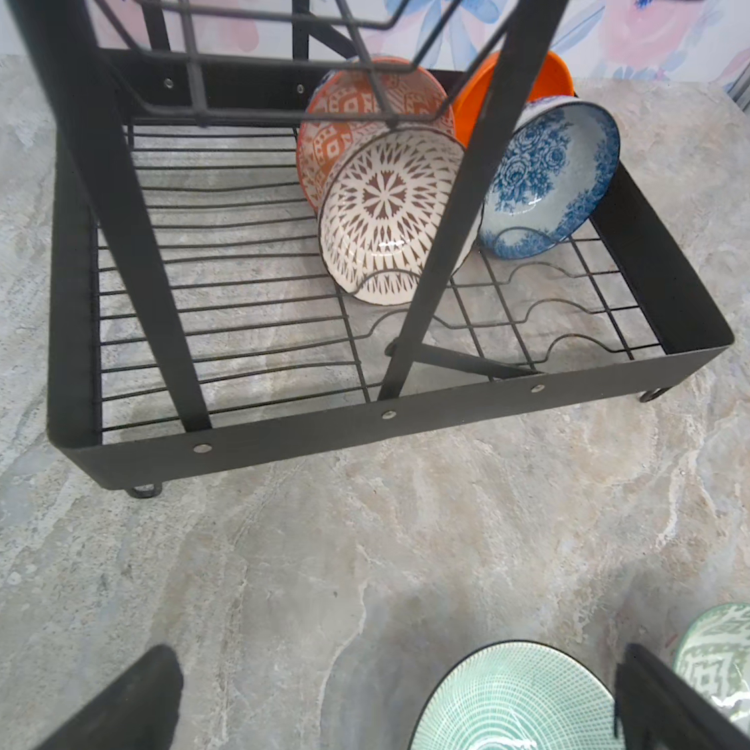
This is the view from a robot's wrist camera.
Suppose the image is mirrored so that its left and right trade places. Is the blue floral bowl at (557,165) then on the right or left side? Left.
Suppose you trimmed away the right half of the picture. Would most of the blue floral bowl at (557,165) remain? No.
